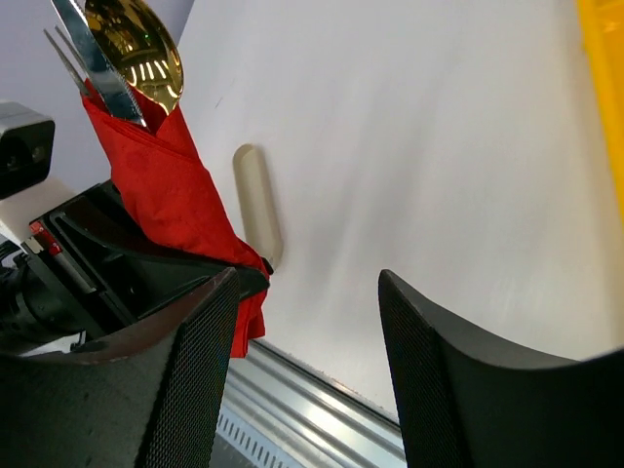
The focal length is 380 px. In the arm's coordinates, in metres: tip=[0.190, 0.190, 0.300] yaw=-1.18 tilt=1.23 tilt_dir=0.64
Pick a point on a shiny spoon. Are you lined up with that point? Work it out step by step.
Shiny spoon: at (129, 31)
Going straight down, the gripper lands at: (472, 319)
Error right in the picture ~ -0.068 m
Error up in the picture ~ 0.114 m
Picture right, in the arm's axes = (cos(yaw), sin(yaw)) = (cos(-1.18), sin(-1.18)) = (0.381, -0.925)
Picture up, in the arm's axes = (-sin(yaw), cos(yaw)) = (0.925, 0.381)
Move = error right * picture right + error up * picture up = -0.068 * (0.381, -0.925) + 0.114 * (0.925, 0.381) = (0.080, 0.106) m
Target = tip + move = (0.190, 0.190) + (0.080, 0.106) = (0.270, 0.296) m
Length of the move = sqrt(0.080**2 + 0.106**2) = 0.133 m
Lined up (within 0.02 m)? 0.133 >= 0.02, so no
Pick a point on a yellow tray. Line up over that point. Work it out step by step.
Yellow tray: at (601, 15)
Going straight down, the gripper lands at: (472, 319)
Error right in the picture ~ 0.143 m
Error up in the picture ~ 0.253 m
Picture right, in the arm's axes = (cos(yaw), sin(yaw)) = (cos(-1.18), sin(-1.18)) = (0.381, -0.925)
Picture up, in the arm's axes = (-sin(yaw), cos(yaw)) = (0.925, 0.381)
Move = error right * picture right + error up * picture up = 0.143 * (0.381, -0.925) + 0.253 * (0.925, 0.381) = (0.289, -0.036) m
Target = tip + move = (0.190, 0.190) + (0.289, -0.036) = (0.479, 0.154) m
Length of the move = sqrt(0.289**2 + (-0.036)**2) = 0.291 m
Lined up to begin with (within 0.02 m)? 0.291 >= 0.02, so no
